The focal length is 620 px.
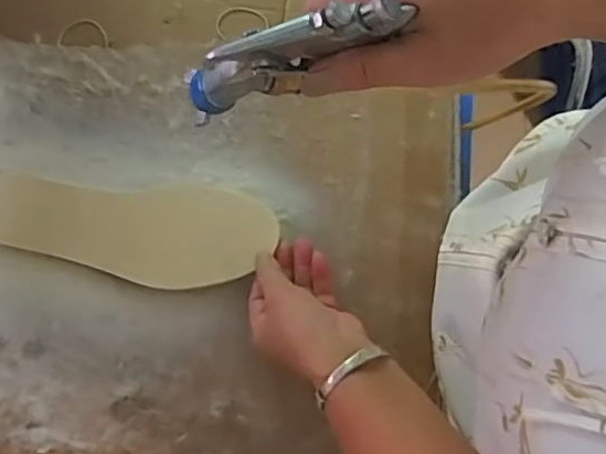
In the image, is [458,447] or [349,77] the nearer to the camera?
[349,77]

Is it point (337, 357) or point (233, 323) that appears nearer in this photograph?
point (337, 357)

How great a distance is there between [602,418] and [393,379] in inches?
7.52

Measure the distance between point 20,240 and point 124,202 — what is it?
0.308 ft

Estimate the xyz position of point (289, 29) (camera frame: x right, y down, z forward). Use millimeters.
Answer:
(-6, -88, 265)

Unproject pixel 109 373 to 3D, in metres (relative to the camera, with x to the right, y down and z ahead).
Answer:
(-0.162, 0.119, 0.533)

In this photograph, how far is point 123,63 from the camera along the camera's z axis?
576 mm

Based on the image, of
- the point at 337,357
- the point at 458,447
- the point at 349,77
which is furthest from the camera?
the point at 337,357

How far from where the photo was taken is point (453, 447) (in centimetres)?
39.0

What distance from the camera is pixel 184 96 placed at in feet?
1.888

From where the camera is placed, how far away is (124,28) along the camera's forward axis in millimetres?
607

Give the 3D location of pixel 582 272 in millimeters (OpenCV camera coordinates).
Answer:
(122, 19, 282)

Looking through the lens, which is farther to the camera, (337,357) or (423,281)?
(423,281)

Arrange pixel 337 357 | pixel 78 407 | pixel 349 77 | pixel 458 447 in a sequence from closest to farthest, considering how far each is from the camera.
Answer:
pixel 349 77 < pixel 458 447 < pixel 337 357 < pixel 78 407

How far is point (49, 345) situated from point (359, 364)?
0.272 metres

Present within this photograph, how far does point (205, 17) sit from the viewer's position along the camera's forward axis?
60.5 centimetres

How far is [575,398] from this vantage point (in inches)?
10.21

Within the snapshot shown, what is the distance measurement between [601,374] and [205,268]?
1.133ft

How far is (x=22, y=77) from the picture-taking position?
1.883 ft

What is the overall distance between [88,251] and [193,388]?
0.146m

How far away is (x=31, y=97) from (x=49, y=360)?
24.2 centimetres

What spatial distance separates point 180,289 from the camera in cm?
53.1

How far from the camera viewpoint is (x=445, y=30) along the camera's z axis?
0.912 feet
